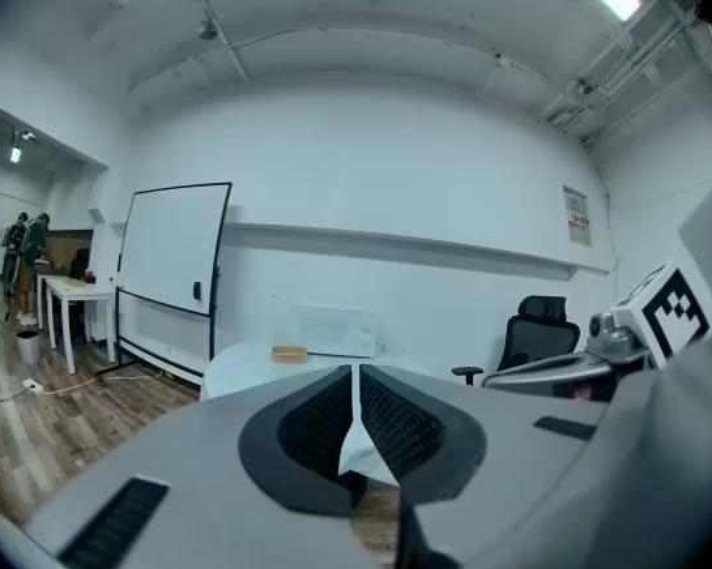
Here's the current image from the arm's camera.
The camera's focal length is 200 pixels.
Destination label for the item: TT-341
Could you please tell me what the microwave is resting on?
The microwave is on a white table.
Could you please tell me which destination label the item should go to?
TT-341.
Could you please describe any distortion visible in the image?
Strong wide-angle, fisheye-like curvature.
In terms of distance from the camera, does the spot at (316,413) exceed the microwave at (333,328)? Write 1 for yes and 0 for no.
0
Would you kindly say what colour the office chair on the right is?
Black.
